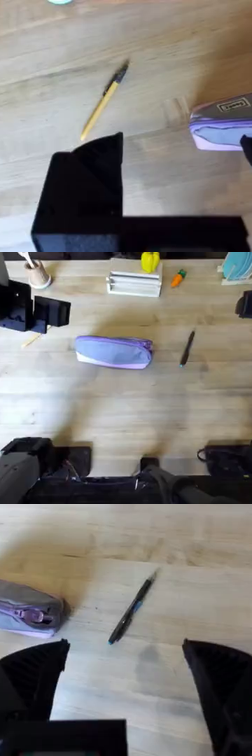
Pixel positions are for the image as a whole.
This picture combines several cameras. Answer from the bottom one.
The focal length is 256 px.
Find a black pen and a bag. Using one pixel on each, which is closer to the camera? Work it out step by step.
Black pen: at (133, 608), depth ≈ 44.7 cm
Bag: at (1, 606), depth ≈ 40.2 cm
Depths: 40.2 < 44.7
Answer: bag
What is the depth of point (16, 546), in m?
0.519
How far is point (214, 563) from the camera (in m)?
0.432
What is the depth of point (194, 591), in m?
0.433
